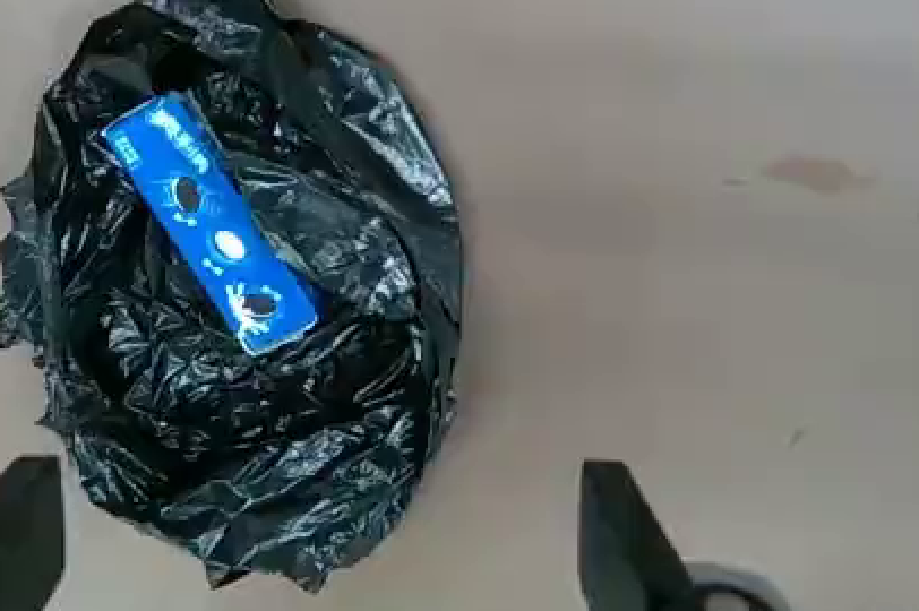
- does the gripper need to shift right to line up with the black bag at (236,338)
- No.
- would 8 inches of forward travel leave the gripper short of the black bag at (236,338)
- Yes.
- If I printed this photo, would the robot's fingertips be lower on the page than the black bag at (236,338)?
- Yes.
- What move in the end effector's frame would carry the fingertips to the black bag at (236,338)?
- 3.5 inches to the left / 3.9 inches down / 16.0 inches forward.
